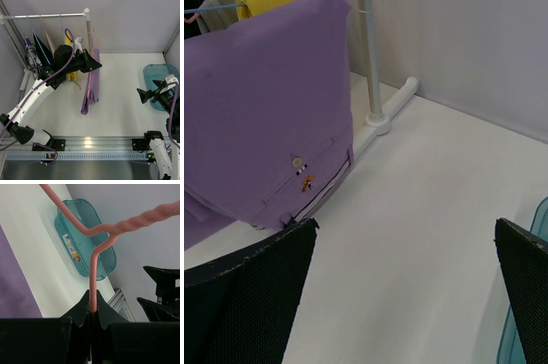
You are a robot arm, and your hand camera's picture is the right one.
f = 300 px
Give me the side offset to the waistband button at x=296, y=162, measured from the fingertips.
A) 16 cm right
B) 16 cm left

B)

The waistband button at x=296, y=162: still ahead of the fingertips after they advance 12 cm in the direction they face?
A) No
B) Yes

B)

